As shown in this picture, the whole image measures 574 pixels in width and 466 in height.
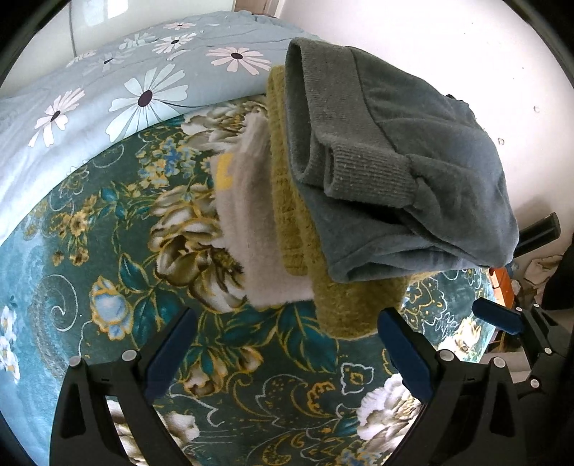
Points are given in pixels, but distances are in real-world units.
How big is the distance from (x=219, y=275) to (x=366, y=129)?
0.221 meters

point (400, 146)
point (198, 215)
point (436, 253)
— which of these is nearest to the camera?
point (400, 146)

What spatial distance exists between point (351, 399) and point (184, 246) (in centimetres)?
29.9

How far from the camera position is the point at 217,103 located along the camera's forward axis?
35.8 centimetres

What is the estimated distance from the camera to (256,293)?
0.221 m

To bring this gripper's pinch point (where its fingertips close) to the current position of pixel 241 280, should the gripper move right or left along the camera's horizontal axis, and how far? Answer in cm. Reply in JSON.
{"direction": "left", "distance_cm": 5.3}

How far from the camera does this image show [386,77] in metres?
0.112

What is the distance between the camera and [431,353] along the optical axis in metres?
0.065

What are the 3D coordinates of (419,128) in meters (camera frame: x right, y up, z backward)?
(0.082, 0.072, -0.102)

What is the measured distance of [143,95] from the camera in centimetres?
26.9

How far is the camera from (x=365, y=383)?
0.243 meters

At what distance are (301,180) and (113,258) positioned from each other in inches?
10.66

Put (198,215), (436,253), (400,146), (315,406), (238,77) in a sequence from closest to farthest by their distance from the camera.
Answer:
(400,146), (436,253), (315,406), (198,215), (238,77)

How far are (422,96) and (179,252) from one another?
0.306 m

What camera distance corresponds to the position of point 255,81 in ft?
1.142

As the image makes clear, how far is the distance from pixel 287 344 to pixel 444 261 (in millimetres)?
192

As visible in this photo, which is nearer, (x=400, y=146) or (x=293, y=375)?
(x=400, y=146)

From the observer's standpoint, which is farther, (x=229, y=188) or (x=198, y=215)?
(x=198, y=215)

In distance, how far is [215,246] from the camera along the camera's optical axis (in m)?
0.268

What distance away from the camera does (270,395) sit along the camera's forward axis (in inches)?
8.49

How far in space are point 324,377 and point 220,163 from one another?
290 millimetres

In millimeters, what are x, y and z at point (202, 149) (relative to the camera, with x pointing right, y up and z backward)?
(-134, 155, -315)

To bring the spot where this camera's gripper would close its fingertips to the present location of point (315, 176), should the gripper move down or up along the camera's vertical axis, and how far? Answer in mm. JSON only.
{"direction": "up", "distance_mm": 69}

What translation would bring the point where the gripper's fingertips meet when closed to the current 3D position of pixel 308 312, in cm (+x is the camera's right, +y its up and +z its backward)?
(2.9, -4.8, -13.4)

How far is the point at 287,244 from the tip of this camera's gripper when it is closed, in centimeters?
4.8

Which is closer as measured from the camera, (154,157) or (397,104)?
(397,104)

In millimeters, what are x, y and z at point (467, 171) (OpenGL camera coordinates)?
(114, 46, -97)
